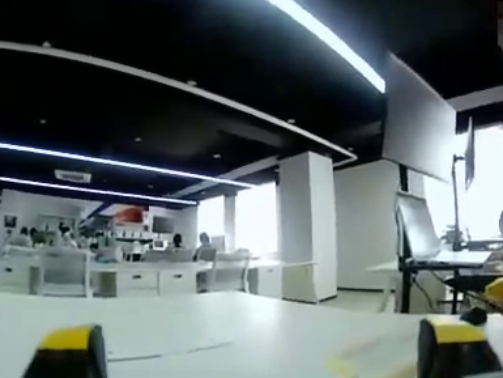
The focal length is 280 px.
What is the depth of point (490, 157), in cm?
343.3
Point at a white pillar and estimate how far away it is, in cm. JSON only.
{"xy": [307, 181], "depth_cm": 483.8}
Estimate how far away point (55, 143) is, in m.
3.88
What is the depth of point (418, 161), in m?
0.89
